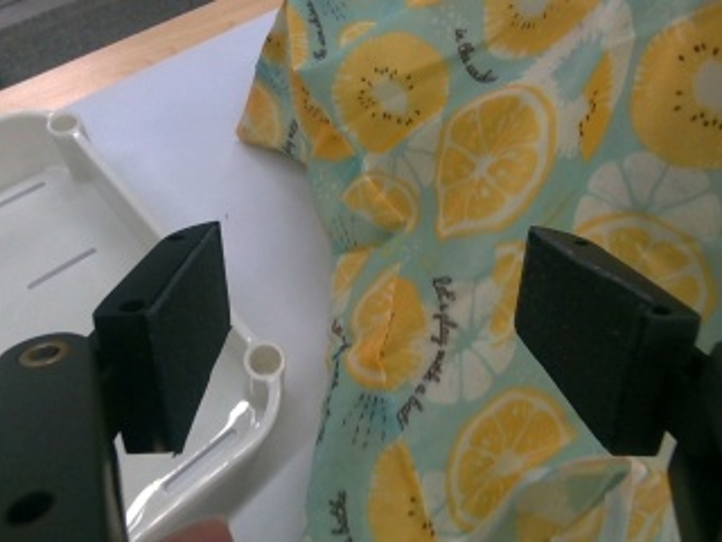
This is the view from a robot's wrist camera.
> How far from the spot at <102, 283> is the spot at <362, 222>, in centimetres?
13.5 cm
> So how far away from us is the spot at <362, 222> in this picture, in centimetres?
20.2 cm
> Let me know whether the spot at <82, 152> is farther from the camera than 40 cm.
No
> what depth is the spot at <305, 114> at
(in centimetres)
21.2 cm
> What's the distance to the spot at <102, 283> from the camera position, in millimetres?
236 mm
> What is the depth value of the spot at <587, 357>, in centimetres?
8.8 cm
